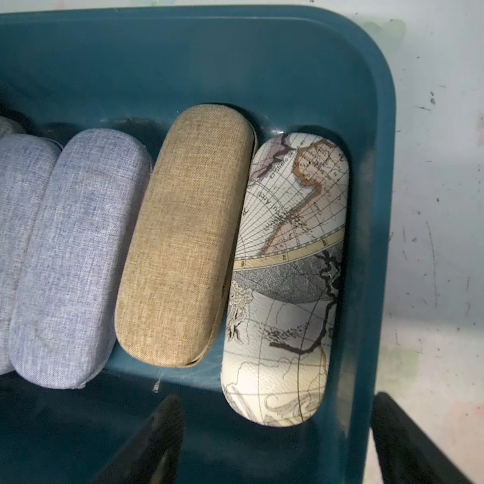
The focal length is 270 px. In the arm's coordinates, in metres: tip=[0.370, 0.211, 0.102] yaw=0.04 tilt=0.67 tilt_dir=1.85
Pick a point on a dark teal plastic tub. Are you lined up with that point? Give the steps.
Dark teal plastic tub: at (66, 71)
Going straight down, the gripper lands at: (286, 369)
Gap right in the image ≈ -0.149 m
Gap up in the image ≈ 0.176 m
Image right, in the arm's axes = (cos(yaw), sin(yaw)) = (cos(0.04), sin(0.04)) = (0.999, 0.040)
Image up, in the arm's axes = (-sin(yaw), cos(yaw)) = (-0.040, 0.999)
Move = gap right × image right + gap up × image up = -0.149 × (0.999, 0.040) + 0.176 × (-0.040, 0.999) = (-0.156, 0.170) m
Goal = tip + move = (0.370, 0.211) + (-0.156, 0.170) = (0.214, 0.381) m
Distance to move = √((-0.156)² + 0.170²) = 0.231 m
Lined up (within 0.02 m)? 0.231 ≥ 0.02, so no
